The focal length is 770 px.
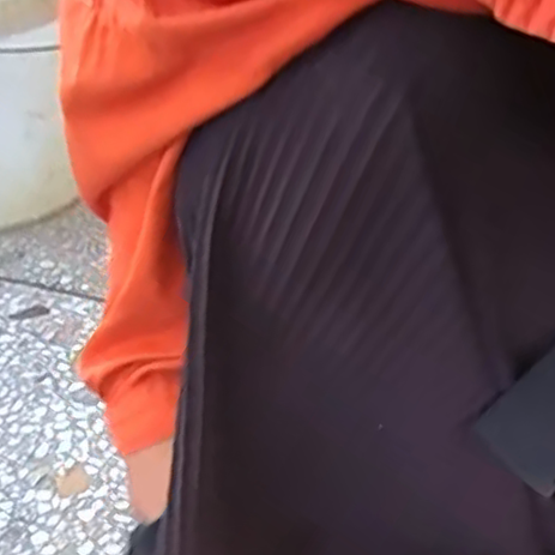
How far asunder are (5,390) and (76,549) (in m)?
0.211

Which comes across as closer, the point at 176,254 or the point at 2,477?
the point at 176,254

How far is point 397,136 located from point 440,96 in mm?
15

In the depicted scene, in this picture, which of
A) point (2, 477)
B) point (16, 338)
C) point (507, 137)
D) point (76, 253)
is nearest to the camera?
point (507, 137)

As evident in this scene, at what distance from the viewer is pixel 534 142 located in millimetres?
225

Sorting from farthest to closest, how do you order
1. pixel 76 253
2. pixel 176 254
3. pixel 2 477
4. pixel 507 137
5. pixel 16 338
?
1. pixel 76 253
2. pixel 16 338
3. pixel 2 477
4. pixel 176 254
5. pixel 507 137

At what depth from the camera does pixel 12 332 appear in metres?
0.790

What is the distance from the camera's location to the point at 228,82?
22.8cm

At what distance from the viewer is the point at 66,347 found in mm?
770

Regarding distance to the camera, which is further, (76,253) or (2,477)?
(76,253)

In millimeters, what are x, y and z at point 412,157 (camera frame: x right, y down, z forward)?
(35, -30, 206)

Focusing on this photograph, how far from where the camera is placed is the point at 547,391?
0.245 meters

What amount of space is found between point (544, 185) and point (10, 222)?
88.2 cm

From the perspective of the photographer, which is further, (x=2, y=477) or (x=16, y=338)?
(x=16, y=338)

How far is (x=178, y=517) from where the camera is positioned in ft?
0.810

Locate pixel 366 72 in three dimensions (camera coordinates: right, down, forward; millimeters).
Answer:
(23, -52, 208)

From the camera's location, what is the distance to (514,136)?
0.221 metres

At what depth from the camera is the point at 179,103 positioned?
237 millimetres

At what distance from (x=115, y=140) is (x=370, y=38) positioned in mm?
94

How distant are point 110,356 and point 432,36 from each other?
0.191 m

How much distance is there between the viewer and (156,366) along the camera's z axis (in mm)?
325

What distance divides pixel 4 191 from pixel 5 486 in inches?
19.70

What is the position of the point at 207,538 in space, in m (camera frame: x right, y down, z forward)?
(-0.024, 0.090, 0.255)
